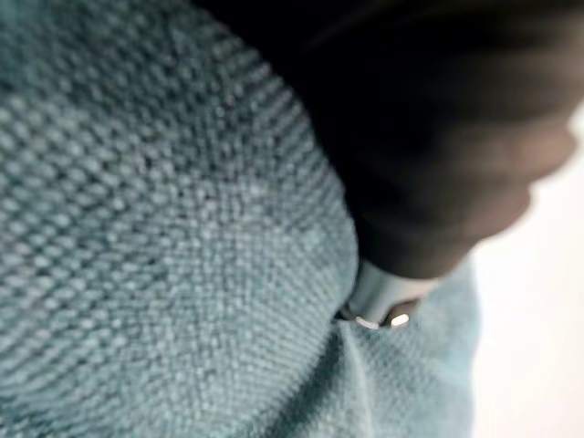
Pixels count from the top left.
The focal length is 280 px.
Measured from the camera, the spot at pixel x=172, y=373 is 2.5 in away.
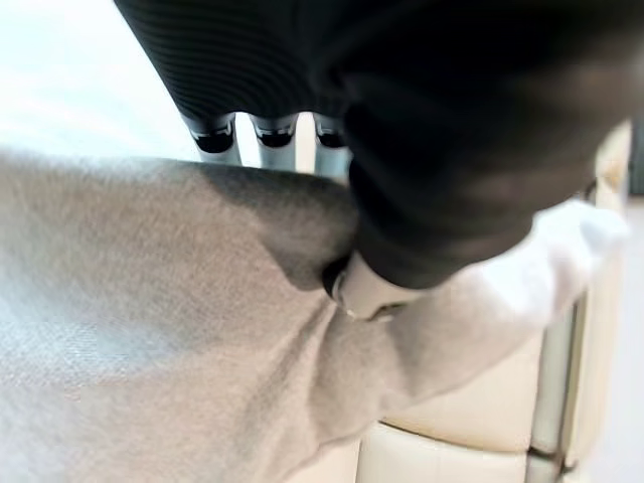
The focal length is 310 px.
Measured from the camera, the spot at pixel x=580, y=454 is 31.4 in away.
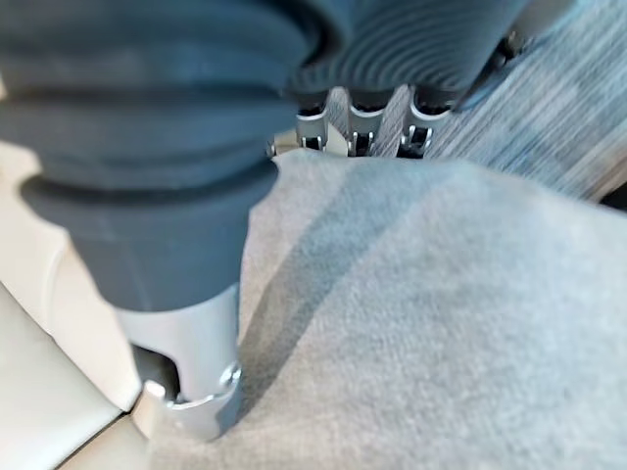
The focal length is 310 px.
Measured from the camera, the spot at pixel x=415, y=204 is 5.0 in away.
